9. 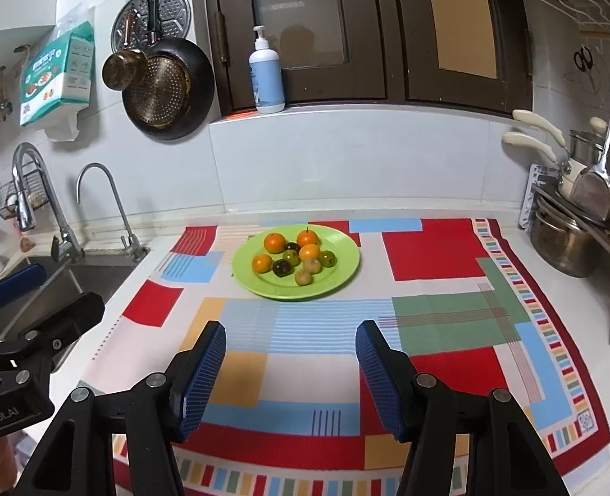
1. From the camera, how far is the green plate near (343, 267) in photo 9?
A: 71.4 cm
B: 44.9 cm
B: 44.9 cm
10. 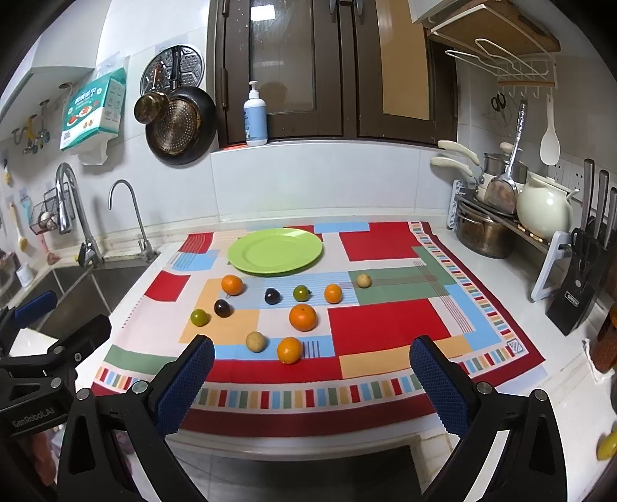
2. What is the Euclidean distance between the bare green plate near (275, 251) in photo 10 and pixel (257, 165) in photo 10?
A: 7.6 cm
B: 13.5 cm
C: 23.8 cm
C: 23.8 cm
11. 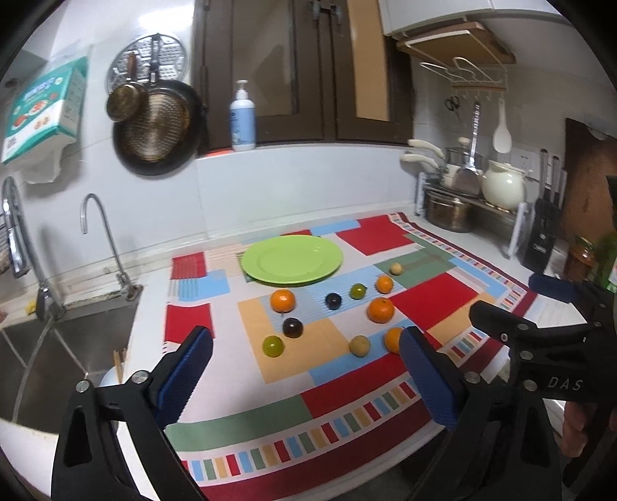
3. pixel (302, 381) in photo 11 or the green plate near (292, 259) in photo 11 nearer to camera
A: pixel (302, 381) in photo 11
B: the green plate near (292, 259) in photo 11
A: pixel (302, 381) in photo 11
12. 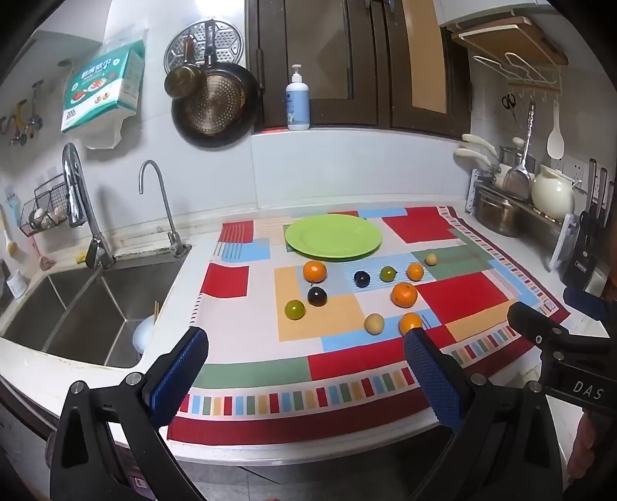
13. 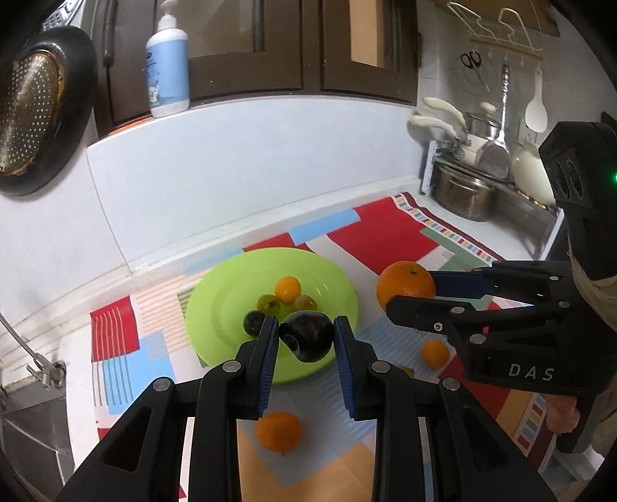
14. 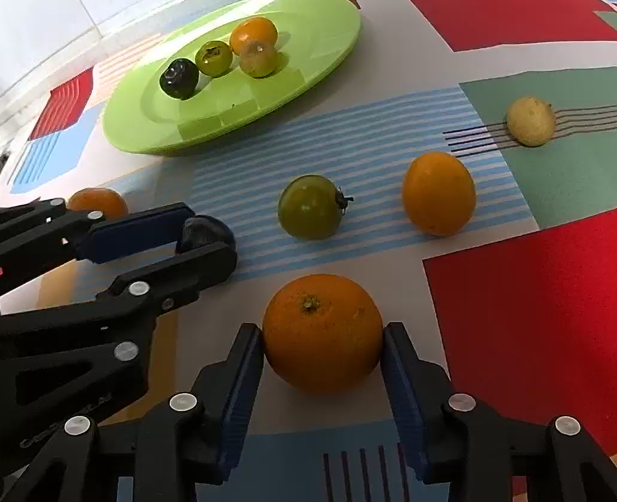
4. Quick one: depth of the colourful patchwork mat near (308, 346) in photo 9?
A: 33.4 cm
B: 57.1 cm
A: 33.4 cm
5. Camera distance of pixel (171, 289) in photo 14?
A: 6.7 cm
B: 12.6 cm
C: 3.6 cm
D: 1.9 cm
B: 12.6 cm
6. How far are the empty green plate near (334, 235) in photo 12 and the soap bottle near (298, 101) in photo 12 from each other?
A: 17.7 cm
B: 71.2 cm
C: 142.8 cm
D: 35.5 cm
D: 35.5 cm
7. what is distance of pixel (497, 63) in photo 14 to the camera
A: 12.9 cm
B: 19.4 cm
B: 19.4 cm
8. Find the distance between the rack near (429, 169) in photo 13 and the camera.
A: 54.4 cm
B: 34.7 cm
A: 54.4 cm
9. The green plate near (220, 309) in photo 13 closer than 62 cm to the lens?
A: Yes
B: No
A: Yes
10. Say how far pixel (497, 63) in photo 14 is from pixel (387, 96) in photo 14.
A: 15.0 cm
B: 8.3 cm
B: 8.3 cm
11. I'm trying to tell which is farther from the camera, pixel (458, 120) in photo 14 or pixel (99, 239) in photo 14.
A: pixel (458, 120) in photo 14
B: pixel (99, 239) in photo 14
A: pixel (458, 120) in photo 14
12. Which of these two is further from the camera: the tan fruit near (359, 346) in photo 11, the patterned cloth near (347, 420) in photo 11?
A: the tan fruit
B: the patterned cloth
A: the tan fruit
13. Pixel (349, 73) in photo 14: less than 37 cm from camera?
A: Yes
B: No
A: Yes
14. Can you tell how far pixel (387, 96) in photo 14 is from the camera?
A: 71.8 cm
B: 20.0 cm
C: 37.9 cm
B: 20.0 cm
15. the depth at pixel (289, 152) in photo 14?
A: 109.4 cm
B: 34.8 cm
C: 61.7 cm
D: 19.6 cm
D: 19.6 cm
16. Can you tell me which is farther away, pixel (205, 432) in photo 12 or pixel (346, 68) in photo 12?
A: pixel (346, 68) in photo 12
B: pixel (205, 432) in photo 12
A: pixel (346, 68) in photo 12
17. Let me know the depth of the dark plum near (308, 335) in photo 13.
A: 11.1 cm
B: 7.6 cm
A: 11.1 cm
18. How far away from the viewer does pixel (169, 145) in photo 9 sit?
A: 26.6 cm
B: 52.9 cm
B: 52.9 cm
